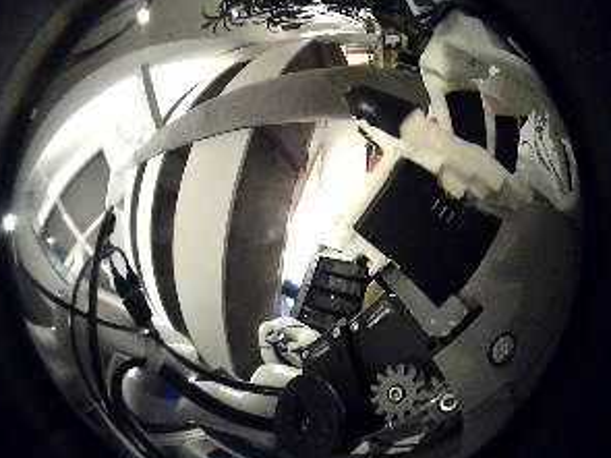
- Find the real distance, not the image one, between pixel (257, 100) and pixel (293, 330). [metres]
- The distance is about 2.09 m.
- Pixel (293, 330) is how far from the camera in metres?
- Depth: 0.66 m.
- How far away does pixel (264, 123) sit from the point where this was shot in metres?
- Around 1.59 m.
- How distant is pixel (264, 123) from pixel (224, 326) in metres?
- The distance is about 2.75 m.
